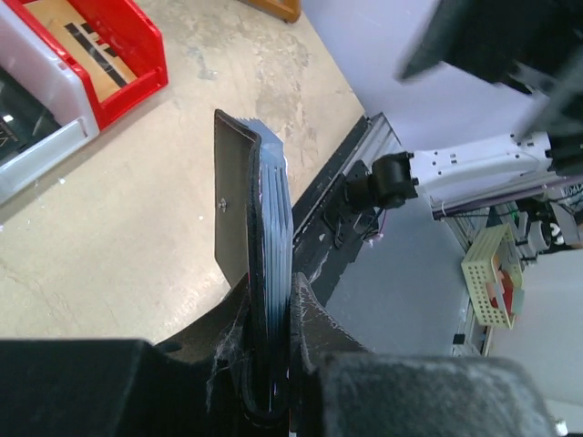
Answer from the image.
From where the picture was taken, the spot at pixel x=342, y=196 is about 69 cm away.
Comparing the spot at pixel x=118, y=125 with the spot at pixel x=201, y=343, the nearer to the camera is the spot at pixel x=201, y=343.
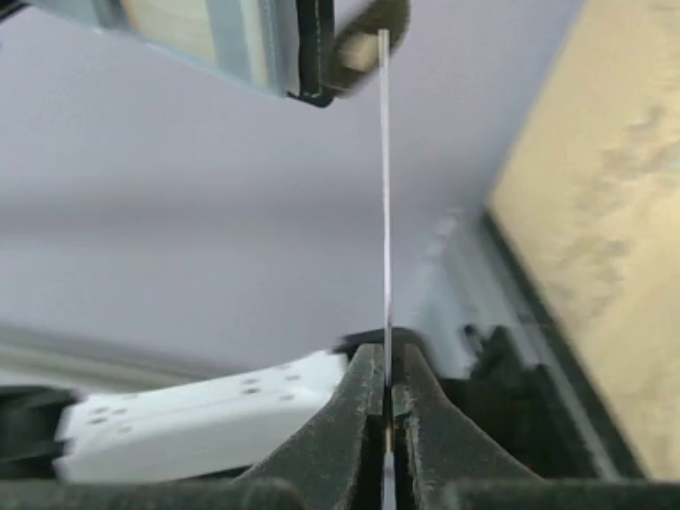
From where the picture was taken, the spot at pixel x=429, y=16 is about 65 cm away.
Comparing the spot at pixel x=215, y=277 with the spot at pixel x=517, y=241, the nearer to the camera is the spot at pixel x=517, y=241.
